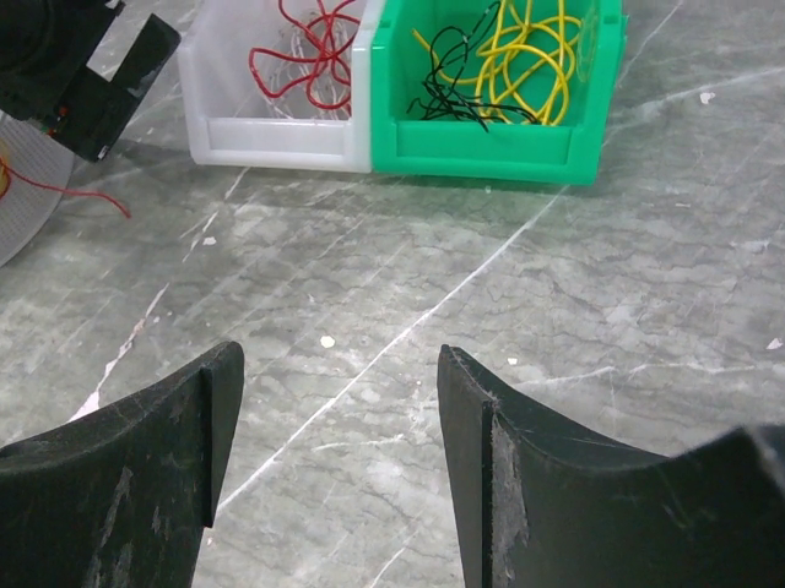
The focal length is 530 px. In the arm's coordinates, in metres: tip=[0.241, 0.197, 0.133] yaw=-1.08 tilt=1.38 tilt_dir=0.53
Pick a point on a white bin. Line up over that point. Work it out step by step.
White bin: at (237, 134)
Where the gripper would land: (405, 454)
Error right in the image ≈ -0.091 m
Error up in the image ≈ 0.187 m
Image right, in the arm's axes = (cos(yaw), sin(yaw)) = (cos(-1.08), sin(-1.08)) = (0.471, -0.882)
Image up, in the arm's axes = (-sin(yaw), cos(yaw)) = (0.882, 0.471)
Move = error right * image right + error up * image up = -0.091 * (0.471, -0.882) + 0.187 * (0.882, 0.471) = (0.122, 0.168) m
New position = tip + move = (0.241, 0.197) + (0.122, 0.168) = (0.363, 0.365) m
Distance to move = sqrt(0.122^2 + 0.168^2) = 0.208 m
Already lined up (within 0.02 m)? 0.208 >= 0.02, so no
